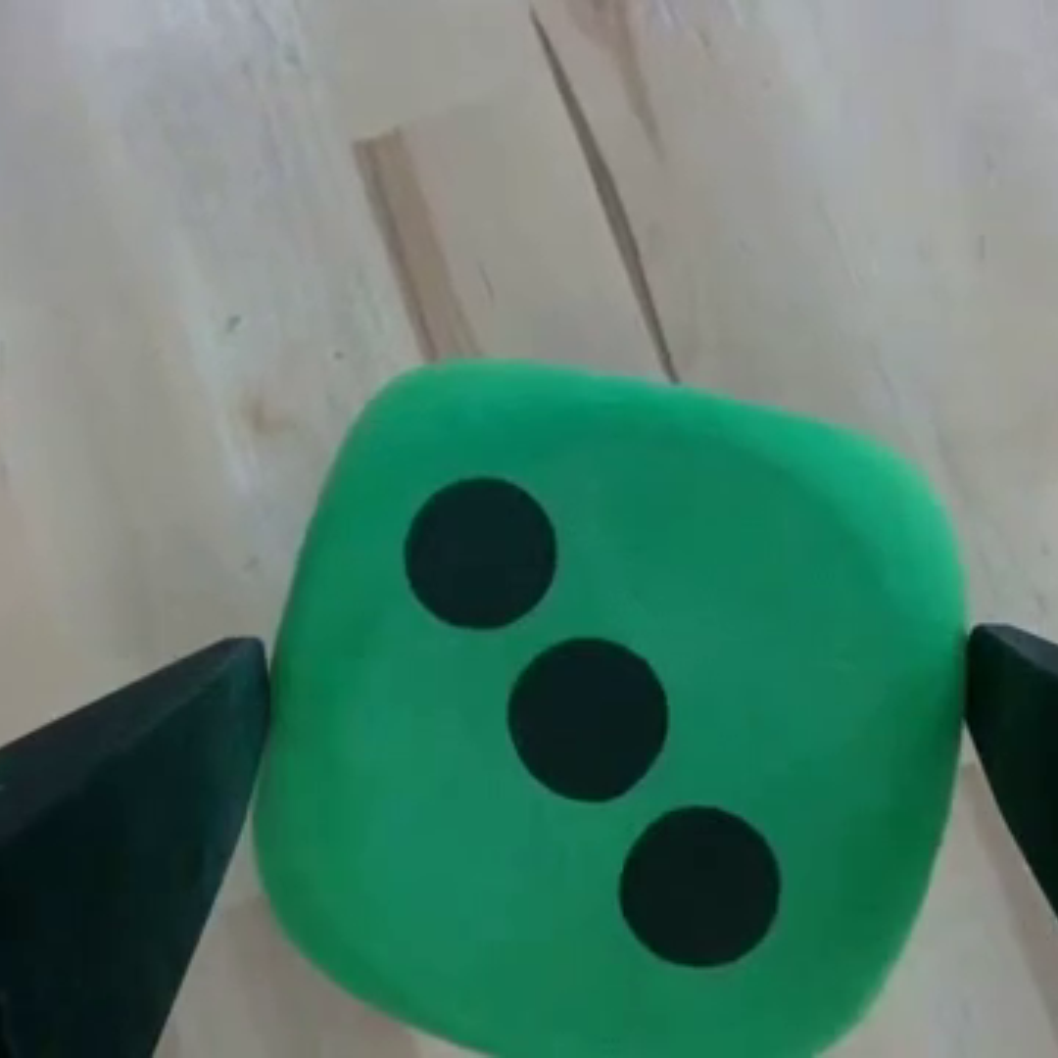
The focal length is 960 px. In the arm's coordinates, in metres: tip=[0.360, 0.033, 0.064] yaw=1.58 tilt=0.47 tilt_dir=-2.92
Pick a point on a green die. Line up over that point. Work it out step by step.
Green die: at (612, 692)
Going straight down, the gripper lands at: (640, 686)
Offset right in the image ~ -0.003 m
Offset up in the image ~ 0.000 m
Image right, in the arm's axes = (cos(yaw), sin(yaw)) = (cos(1.58), sin(1.58)) = (-0.009, 1.000)
Image up, in the arm's axes = (-sin(yaw), cos(yaw)) = (-1.000, -0.009)
Move = offset right * image right + offset up * image up = -0.003 * (-0.009, 1.000) + 0.000 * (-1.000, -0.009) = (0.000, -0.003) m
Target = tip + move = (0.360, 0.033) + (0.000, -0.003) = (0.360, 0.030) m
Length of the move = sqrt(0.000**2 + (-0.003)**2) = 0.003 m
Lined up to begin with (within 0.02 m)? 0.003 < 0.02, so yes
